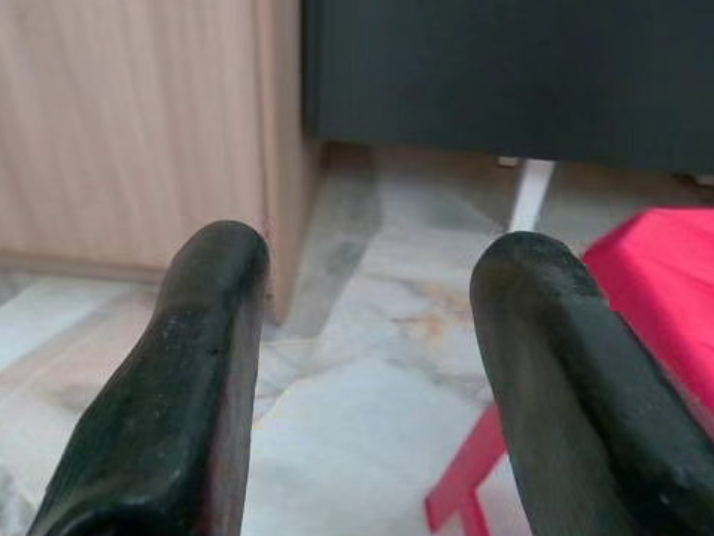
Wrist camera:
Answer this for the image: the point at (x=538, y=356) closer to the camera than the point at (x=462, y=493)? yes
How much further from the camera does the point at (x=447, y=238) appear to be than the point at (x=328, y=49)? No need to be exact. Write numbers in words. twelve inches
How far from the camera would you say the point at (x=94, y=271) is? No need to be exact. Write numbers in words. thirty-four inches
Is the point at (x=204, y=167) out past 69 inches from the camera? no
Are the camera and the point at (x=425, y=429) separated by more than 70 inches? no
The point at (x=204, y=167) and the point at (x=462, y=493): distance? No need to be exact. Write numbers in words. eighteen inches
